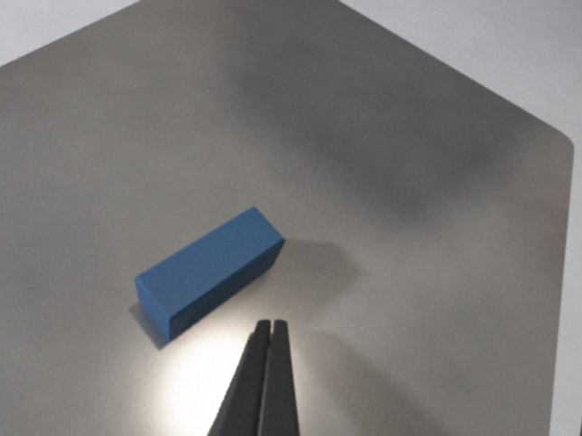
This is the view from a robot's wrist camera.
the point at <538, 162> distance to camera: 10.0 inches
the block @ <207, 272> distance to camera: 5.1 inches
the point at <559, 188> distance to camera: 9.6 inches
the point at <483, 65> distance to camera: 11.9 inches
the point at <520, 173> distance to camera: 9.5 inches
the point at <310, 292> distance to camera: 6.3 inches
the point at <439, 341> depth estimate: 6.5 inches
d(the point at <282, 185>, the block @ <207, 272>): 2.8 inches
